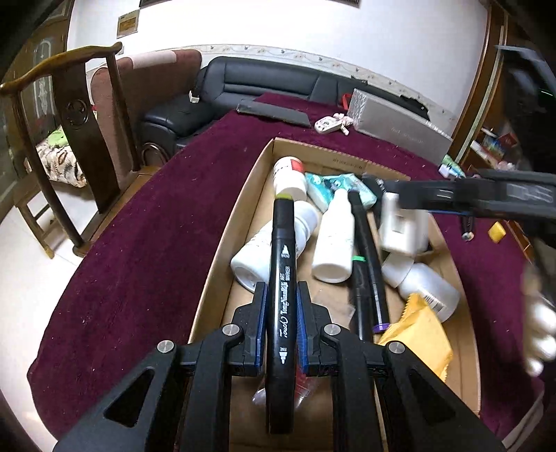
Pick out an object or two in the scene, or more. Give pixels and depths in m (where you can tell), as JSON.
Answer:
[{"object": "charger block", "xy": [403, 229]}, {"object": "open cardboard box", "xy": [226, 243], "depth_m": 0.126}, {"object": "wooden chair", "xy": [80, 115]}, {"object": "yellow cap", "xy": [497, 231]}, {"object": "black marker", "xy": [283, 264], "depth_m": 0.107}, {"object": "yellow packet", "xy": [420, 330], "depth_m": 0.101}]

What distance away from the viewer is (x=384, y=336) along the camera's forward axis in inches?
4.50

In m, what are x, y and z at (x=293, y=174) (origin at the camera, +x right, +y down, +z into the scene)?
(0.014, -0.055, 0.188)

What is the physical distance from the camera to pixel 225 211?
18.1 cm

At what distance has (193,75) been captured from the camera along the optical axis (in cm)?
114.9

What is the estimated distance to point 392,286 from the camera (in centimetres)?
15.8

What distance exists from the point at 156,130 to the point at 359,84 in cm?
134.5

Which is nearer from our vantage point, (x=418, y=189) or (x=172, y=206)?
(x=418, y=189)

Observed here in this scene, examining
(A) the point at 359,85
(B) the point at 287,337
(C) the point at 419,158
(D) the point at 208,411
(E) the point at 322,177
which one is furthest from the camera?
(A) the point at 359,85

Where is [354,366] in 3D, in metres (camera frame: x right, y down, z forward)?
(0.025, 0.043, 0.057)

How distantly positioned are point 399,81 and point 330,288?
182.3 cm

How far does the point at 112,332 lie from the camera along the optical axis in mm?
90

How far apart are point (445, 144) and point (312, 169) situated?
0.459 m

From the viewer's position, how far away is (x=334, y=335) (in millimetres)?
74

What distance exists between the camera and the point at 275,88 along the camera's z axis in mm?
1166

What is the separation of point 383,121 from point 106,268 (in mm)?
564

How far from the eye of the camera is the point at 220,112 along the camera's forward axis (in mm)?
1192

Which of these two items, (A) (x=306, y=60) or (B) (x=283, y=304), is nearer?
(B) (x=283, y=304)
